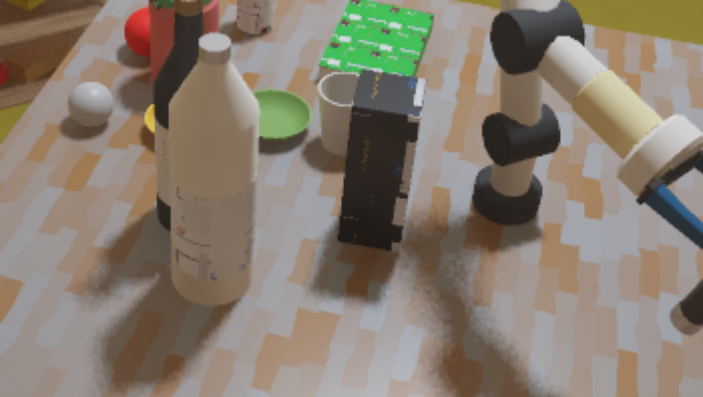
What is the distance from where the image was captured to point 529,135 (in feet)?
4.075

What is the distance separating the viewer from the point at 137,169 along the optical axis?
1.337 metres

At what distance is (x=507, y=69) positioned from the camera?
105.1cm

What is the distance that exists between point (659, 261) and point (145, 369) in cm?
59.6

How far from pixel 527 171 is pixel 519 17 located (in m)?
0.301

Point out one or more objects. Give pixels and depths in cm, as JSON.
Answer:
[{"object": "book", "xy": [376, 39], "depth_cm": 153.7}, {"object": "cup", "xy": [334, 113], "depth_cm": 133.7}]

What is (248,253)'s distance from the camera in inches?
46.03

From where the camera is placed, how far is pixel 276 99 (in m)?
1.440

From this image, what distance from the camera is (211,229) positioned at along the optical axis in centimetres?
111.3

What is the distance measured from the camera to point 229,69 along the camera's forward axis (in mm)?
1025

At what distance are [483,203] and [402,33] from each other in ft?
1.144

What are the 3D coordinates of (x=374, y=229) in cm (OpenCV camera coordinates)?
(2.6, 3.4, 125.3)

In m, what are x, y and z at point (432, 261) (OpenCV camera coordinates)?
(0.092, 0.070, 1.266)

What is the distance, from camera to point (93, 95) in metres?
1.351
